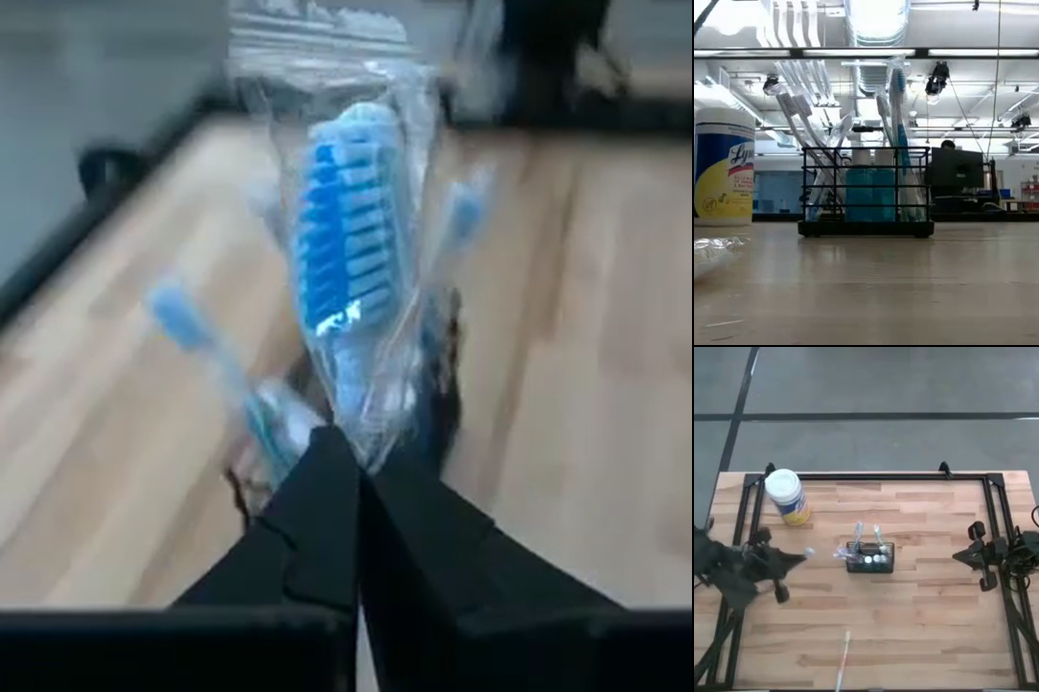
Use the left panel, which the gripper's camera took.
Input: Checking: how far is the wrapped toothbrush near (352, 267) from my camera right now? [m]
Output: 0.11
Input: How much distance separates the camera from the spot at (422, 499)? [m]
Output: 0.08
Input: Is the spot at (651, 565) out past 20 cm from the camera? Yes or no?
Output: yes
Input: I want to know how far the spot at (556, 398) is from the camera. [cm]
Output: 53
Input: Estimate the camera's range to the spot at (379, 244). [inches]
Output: 4
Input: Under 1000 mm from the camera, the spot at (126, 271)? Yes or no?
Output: yes
